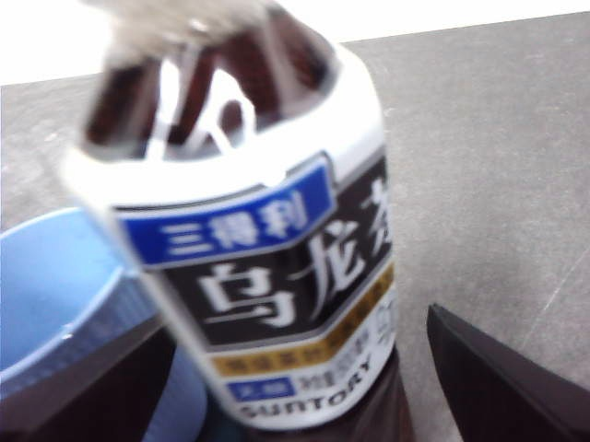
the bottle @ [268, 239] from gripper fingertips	3 inches
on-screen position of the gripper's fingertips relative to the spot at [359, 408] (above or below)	above
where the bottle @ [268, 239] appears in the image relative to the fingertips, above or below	above
